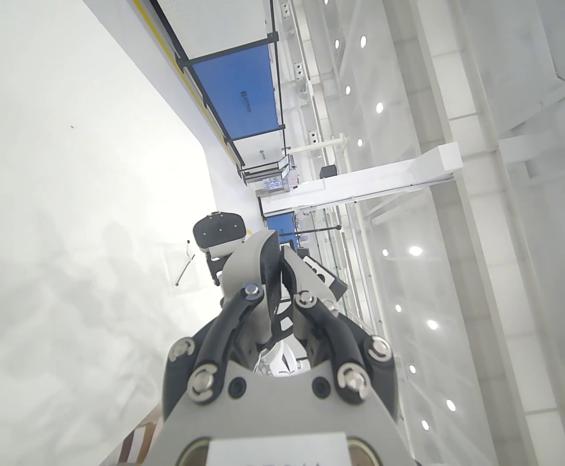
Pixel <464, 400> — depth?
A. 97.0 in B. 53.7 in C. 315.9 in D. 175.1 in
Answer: A
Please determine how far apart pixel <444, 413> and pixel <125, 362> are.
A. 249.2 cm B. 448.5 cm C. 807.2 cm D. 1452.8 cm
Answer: B
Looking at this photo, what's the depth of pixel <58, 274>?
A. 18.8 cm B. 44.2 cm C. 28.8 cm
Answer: A
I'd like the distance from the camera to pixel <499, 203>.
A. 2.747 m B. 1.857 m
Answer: B
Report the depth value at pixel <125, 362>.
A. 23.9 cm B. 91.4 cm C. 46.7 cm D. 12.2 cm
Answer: A
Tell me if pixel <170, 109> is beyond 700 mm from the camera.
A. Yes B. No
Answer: B
